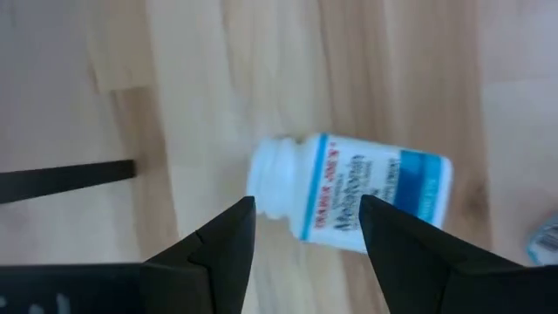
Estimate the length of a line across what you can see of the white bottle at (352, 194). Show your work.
Real span ≈ 9.4 cm
Opposite edges: (248, 175), (445, 211)
Span in pixels = √((445 − 248)² + (211 − 175)²) = 200 px
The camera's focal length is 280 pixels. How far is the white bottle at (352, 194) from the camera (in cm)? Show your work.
Depth = focal length × real span / span in pixels = 280 × 9.4 / 200 = 13.2 cm
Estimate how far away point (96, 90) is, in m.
0.170
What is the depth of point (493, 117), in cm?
14.5
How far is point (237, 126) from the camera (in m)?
0.162
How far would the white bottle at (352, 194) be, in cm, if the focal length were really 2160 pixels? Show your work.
Depth = focal length × real span / span in pixels = 2160 × 9.4 / 200 = 101.5 cm
